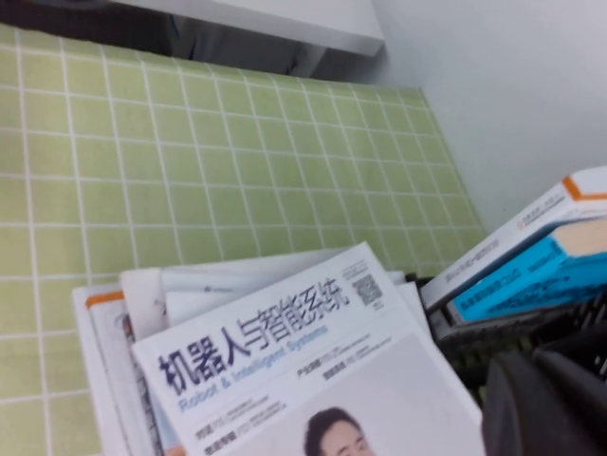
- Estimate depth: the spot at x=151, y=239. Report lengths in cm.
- Approx. 50.7 cm
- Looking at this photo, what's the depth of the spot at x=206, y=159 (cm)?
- Approx. 57.6 cm
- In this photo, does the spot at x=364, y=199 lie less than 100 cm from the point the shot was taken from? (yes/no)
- Yes
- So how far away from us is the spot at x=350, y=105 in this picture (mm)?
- Approx. 707 mm
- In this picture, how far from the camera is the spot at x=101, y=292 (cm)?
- Approx. 38.4 cm
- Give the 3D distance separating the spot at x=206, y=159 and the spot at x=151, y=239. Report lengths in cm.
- Approx. 11.2 cm
